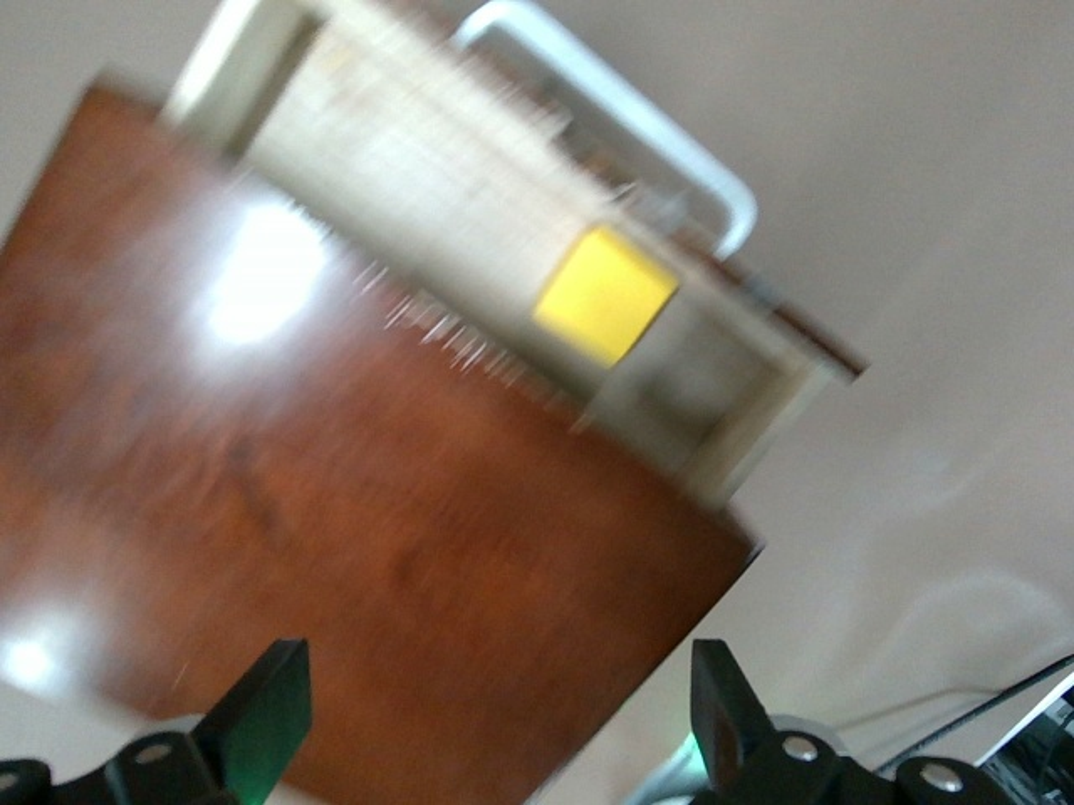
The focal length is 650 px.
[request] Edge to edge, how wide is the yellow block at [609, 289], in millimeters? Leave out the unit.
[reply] 53
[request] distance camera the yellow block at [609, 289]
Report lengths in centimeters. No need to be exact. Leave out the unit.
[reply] 32
